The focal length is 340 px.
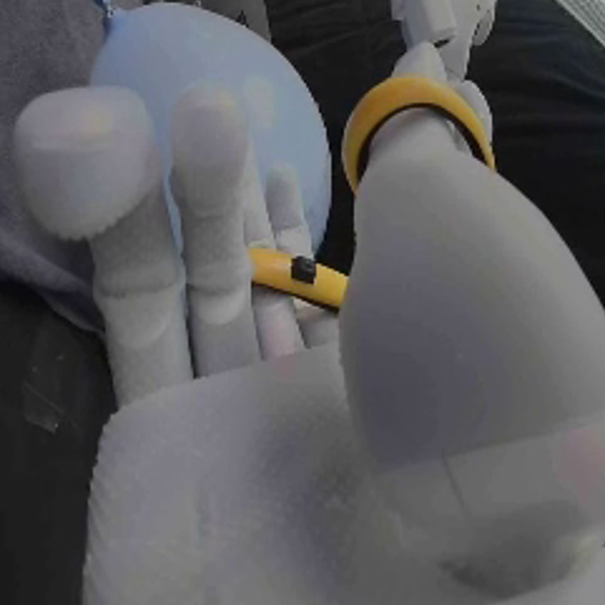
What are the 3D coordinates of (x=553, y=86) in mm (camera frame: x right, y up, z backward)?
(1059, 693, -1028)

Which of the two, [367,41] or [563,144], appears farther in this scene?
[367,41]

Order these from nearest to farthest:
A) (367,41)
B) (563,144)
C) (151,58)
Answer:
(151,58)
(563,144)
(367,41)

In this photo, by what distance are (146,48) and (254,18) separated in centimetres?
56.4

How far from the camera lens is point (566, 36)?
1157mm

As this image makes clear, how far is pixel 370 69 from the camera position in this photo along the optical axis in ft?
4.036

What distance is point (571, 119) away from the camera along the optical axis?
94.2 centimetres

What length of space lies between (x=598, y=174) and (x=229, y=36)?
125.7cm

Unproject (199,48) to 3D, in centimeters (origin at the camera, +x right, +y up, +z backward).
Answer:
(-6.4, 10.9, -16.6)

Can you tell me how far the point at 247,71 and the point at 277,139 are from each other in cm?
3.8

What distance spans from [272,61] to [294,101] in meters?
0.027

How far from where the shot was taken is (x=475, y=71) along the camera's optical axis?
3.735 feet

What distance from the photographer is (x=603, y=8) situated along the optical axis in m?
0.961

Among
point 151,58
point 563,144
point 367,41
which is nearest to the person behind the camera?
point 151,58

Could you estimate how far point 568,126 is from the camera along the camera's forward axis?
36.80 inches

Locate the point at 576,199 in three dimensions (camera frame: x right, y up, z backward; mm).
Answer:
(866, 219, -821)

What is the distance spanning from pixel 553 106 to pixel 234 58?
4.575 feet

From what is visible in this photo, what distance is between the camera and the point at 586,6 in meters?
1.081

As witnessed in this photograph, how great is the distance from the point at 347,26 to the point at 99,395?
1667 millimetres

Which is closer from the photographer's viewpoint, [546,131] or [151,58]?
[151,58]

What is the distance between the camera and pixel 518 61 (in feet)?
3.701

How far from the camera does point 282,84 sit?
19.5 centimetres
